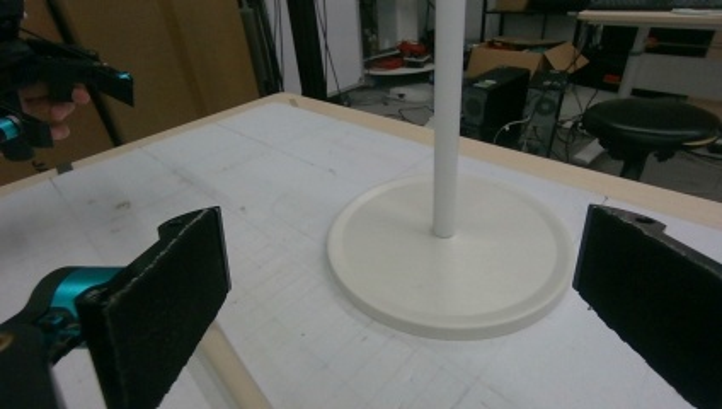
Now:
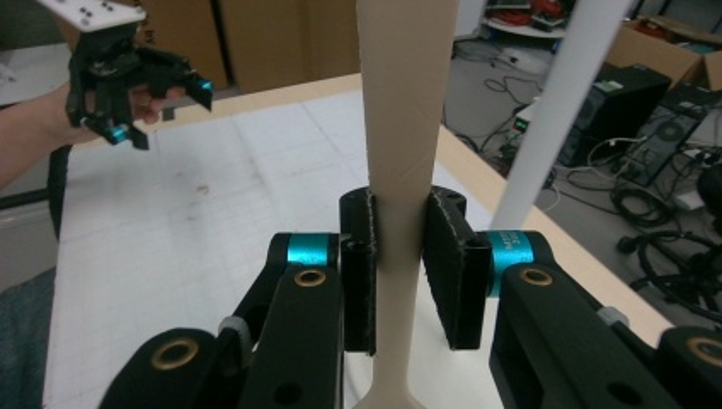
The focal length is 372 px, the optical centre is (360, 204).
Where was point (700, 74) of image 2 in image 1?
[546, 64]
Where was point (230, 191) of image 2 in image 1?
[157, 199]
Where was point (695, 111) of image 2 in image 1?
[556, 85]
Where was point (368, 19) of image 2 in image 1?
moved
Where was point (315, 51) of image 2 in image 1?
hidden
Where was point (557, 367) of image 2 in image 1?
on the gripper
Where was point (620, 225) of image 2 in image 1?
hidden
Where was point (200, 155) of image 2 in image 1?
[112, 183]
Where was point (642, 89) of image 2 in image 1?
[511, 80]
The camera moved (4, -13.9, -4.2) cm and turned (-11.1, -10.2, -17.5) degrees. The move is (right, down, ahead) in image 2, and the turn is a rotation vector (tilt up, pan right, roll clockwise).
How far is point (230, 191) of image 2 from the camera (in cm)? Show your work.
Same point in image 1: (157, 199)
Lens distortion: small
Corrected for the turn = (157, 199) rotated by (11.1, 10.2, 17.5) degrees = (251, 81)
Disparity in y = 81 − 191 = -110 px
Pixels from centre = 81 − 204 = -123 px
Depth = (focal length × move down − pixels from centre × move ahead) / disparity = (372 × (-13.9) − (-123) × (-4.2)) / (-110) = (-5170.8 − 516.6) / (-110) = -5687.4 / (-110) = 51.7 cm
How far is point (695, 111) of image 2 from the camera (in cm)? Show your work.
Same point in image 1: (556, 85)
Lens distortion: small
Corrected for the turn = (556, 85) rotated by (11.1, 10.2, 17.5) degrees = (716, 70)
Disparity in y = 70 − 111 = -41 px
Pixels from centre = 70 − 204 = -134 px
Depth = (focal length × move down − pixels from centre × move ahead) / disparity = (372 × (-13.9) − (-134) × (-4.2)) / (-41) = (-5170.8 − 562.8) / (-41) = -5733.6 / (-41) = 139.8 cm
